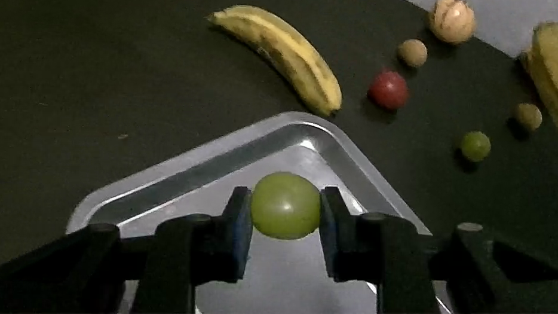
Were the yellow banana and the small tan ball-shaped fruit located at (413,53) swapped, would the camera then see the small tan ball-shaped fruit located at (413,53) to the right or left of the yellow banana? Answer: Left
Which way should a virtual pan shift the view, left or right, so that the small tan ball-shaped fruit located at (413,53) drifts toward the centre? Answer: Right
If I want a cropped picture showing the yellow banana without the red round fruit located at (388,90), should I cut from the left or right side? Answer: Right
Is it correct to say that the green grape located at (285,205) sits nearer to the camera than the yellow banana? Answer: Yes
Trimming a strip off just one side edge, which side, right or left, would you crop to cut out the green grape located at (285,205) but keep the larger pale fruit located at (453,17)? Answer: Left
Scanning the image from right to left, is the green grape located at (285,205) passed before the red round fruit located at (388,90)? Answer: No
